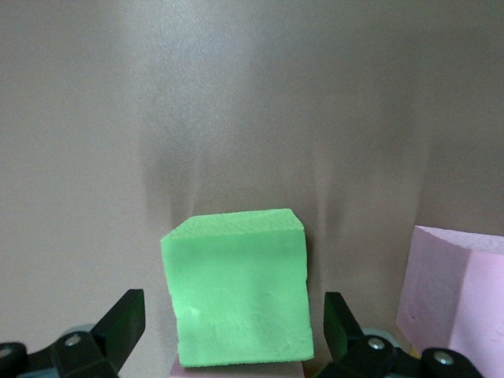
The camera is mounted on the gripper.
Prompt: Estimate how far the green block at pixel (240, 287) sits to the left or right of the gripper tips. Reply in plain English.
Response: I need to move sideways to line up with the green block at pixel (240, 287), and the move is 0.5 centimetres right.

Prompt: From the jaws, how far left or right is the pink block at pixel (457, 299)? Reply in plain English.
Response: The sideways correction needed to align the end effector with the pink block at pixel (457, 299) is 9.8 centimetres right.

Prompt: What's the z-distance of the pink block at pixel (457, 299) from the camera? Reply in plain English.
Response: In this image, the depth of the pink block at pixel (457, 299) is roughly 13.0 centimetres.

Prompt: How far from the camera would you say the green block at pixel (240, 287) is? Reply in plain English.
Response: From the look of it, the green block at pixel (240, 287) is 12.5 centimetres from the camera.

